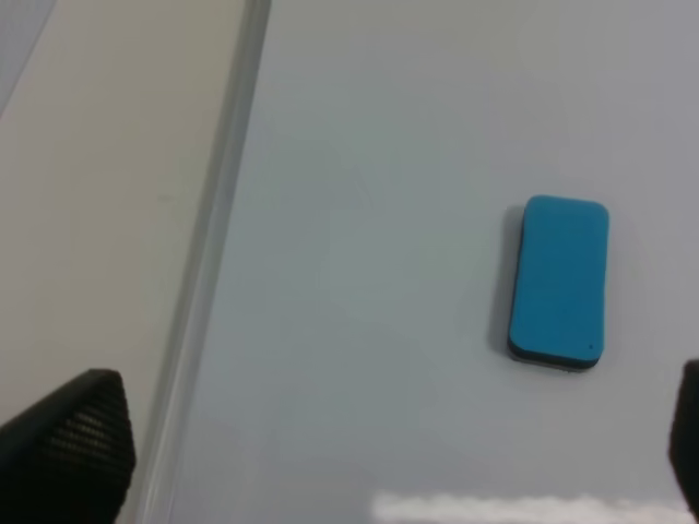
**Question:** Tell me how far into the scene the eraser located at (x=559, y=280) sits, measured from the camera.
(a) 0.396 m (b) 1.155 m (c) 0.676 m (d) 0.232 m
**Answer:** (a)

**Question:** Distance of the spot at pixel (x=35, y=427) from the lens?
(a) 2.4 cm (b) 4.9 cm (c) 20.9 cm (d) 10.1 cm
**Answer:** (d)

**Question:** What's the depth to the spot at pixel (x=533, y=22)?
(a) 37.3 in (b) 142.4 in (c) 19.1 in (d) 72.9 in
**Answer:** (c)

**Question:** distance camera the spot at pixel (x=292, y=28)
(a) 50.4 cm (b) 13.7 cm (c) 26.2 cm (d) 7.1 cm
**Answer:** (a)

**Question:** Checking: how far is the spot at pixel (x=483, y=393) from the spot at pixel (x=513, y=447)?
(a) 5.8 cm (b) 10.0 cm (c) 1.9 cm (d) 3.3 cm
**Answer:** (d)

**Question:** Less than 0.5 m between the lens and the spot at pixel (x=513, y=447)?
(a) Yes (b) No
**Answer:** (a)

